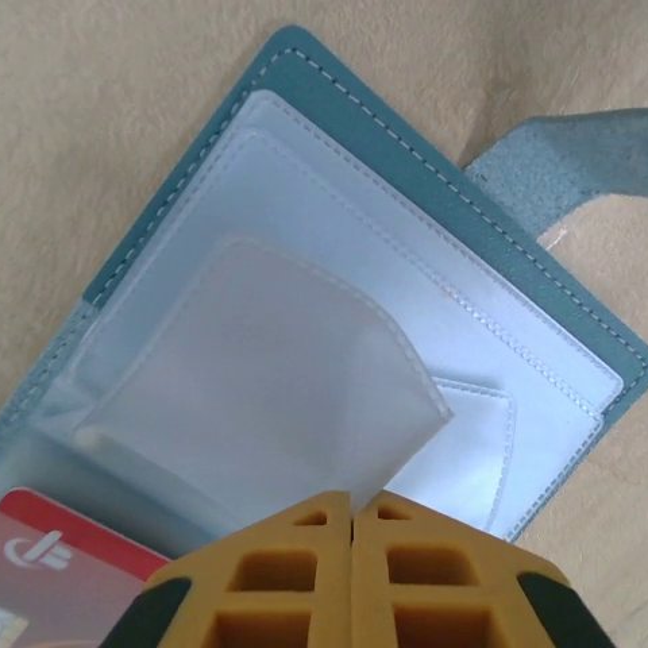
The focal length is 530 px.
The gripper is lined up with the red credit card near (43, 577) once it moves 5.4 cm to the left and 0.8 cm down.
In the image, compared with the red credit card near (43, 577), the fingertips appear higher.
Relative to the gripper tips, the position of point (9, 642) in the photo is lower.
